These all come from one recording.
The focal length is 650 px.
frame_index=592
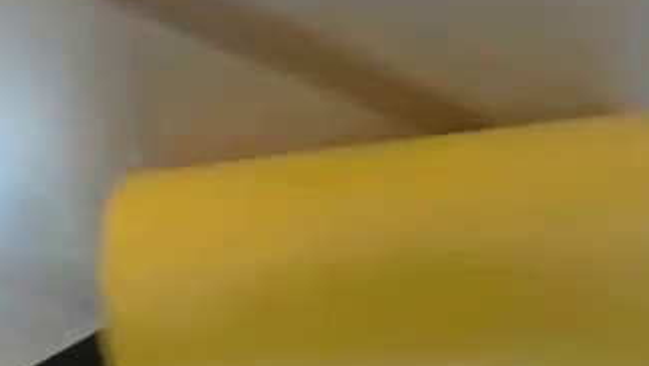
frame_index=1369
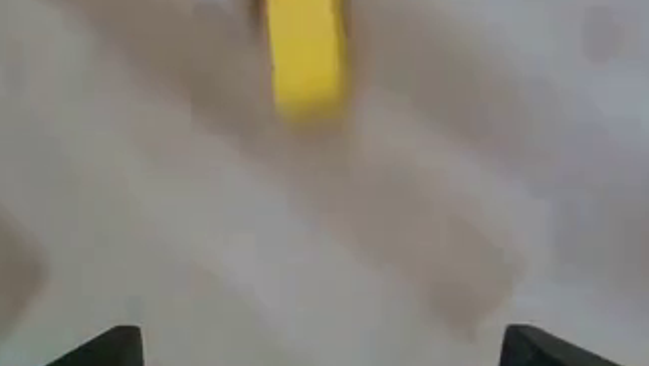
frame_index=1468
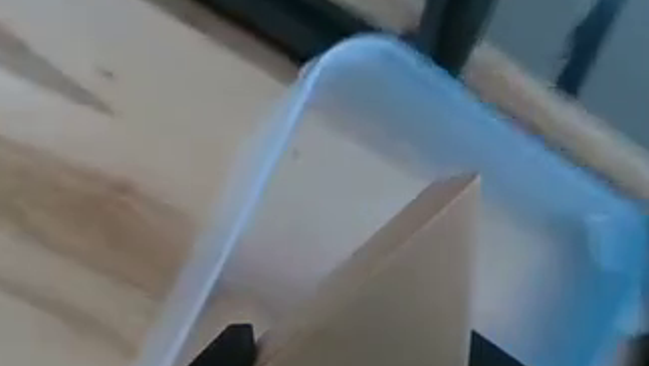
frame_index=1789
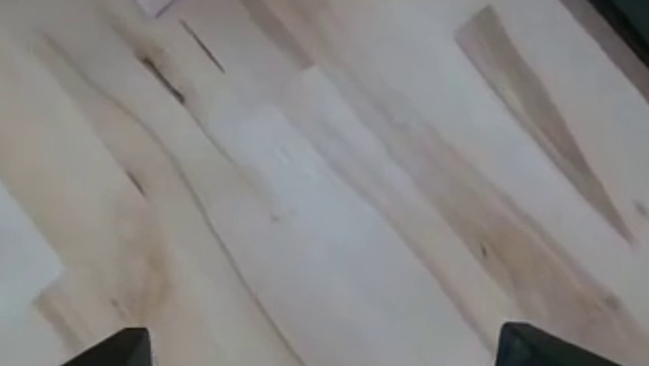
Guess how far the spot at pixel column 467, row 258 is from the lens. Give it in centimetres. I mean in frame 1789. 25.9 cm
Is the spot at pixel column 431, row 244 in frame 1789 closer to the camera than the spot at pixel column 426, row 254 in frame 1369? No
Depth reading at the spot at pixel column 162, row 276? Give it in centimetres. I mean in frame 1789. 26.0 cm
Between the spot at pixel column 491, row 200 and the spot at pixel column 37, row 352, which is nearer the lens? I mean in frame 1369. The spot at pixel column 491, row 200
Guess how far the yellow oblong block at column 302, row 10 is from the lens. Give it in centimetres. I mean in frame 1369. 24.2 cm
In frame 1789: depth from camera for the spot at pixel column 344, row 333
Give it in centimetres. 25.6 cm
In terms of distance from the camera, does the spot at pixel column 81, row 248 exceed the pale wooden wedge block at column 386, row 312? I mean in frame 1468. Yes
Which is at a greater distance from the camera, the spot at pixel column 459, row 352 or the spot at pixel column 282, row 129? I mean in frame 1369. The spot at pixel column 282, row 129
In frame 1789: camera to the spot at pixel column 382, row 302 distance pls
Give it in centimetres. 25.7 cm
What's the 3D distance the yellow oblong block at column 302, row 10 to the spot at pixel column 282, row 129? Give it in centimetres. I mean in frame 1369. 4.3 cm
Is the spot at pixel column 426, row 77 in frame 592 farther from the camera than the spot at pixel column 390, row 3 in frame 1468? No
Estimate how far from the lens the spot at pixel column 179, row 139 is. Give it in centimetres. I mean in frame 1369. 26.3 cm
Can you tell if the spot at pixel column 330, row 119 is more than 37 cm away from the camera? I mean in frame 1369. No
